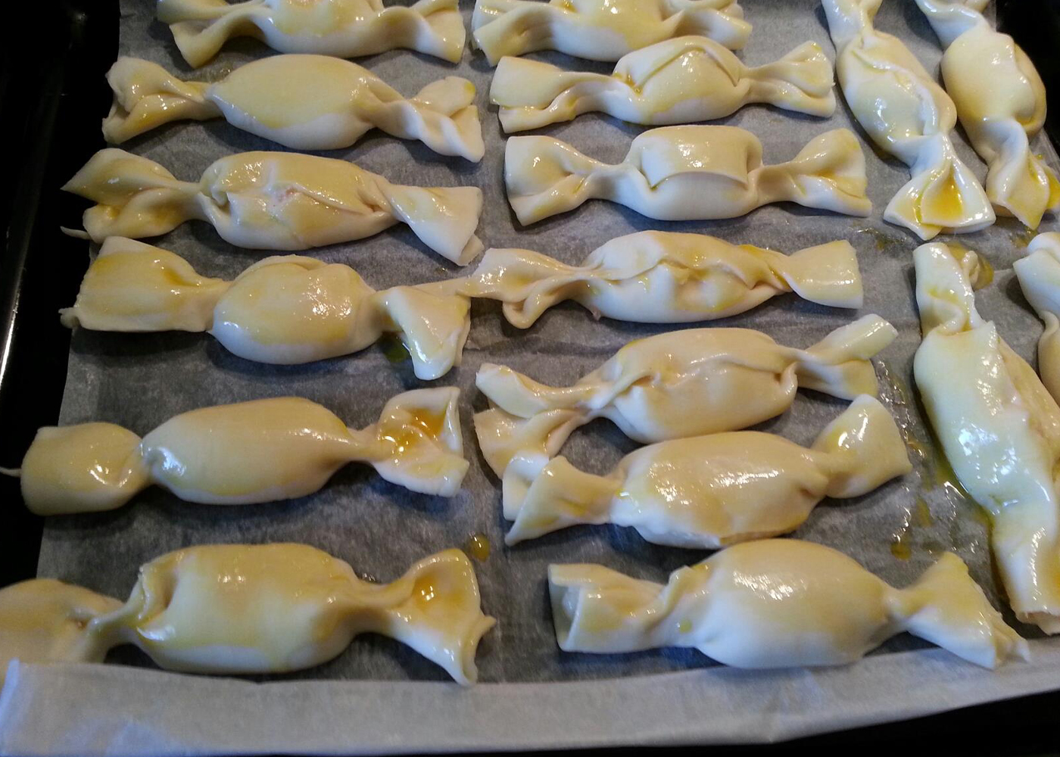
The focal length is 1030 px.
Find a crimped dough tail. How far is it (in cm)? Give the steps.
Location: (132, 196)
Edges: (66, 182), (198, 210)
Apparent size = √((198 − 66)² + (210 − 182)²) = 135 px
Physical size ≈ 4.2 cm
Depth = focal length × physical size / apparent size = 1030 × 4.2 / 135 = 32.0 cm
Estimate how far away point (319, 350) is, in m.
0.299
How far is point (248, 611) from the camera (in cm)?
25.6
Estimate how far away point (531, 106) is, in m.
0.346
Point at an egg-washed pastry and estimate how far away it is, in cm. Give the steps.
Location: (777, 611)
Edges: (553, 602), (1023, 640)
Apparent size = √((1023 − 553)² + (640 − 602)²) = 472 px
Physical size ≈ 12.1 cm
Depth = focal length × physical size / apparent size = 1030 × 12.1 / 472 = 26.4 cm
